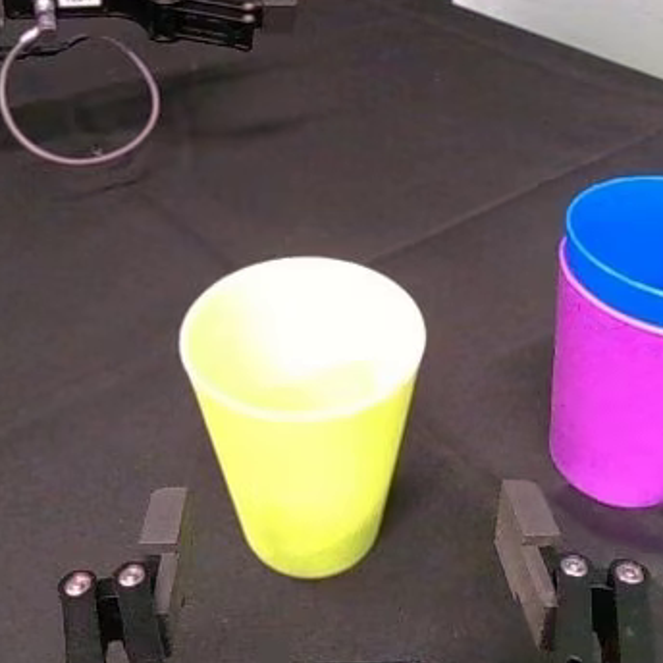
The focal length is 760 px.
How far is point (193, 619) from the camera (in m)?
0.22
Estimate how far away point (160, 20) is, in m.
0.38
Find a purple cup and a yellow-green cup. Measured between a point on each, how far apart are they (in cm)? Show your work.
Purple cup: pixel (642, 394), depth ≈ 20.9 cm
Yellow-green cup: pixel (299, 349), depth ≈ 23.2 cm
Gap across the image ≈ 9.5 cm
Depth gap = 23.2 - 20.9 = 2.3 cm
Distance = √(gap across the image² + depth gap²) = √(9.5² + 2.3²) = 9.8 cm
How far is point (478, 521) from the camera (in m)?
0.24
